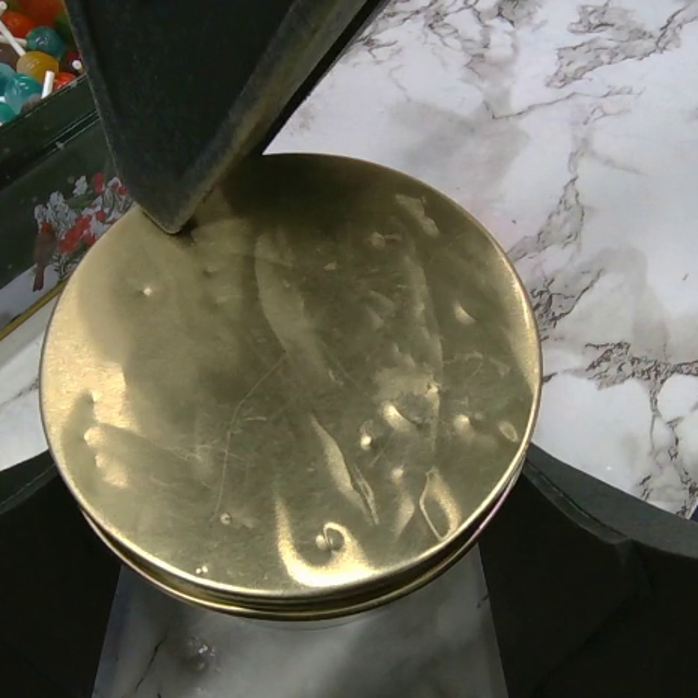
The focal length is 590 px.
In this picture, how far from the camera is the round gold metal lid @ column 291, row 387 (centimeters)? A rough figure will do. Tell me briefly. The round gold metal lid @ column 291, row 387 lies at roughly 9 cm from the camera.
